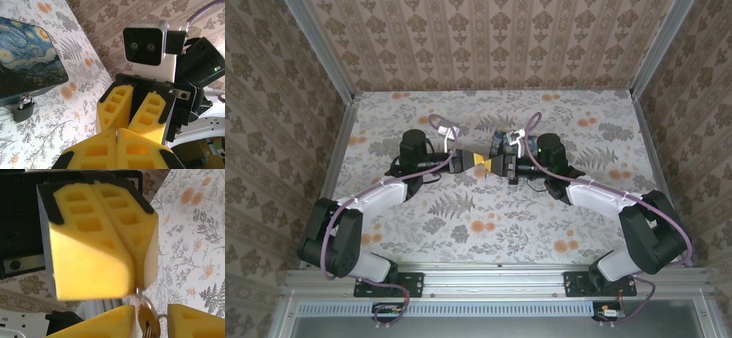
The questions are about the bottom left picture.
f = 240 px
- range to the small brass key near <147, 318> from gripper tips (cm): 0.4
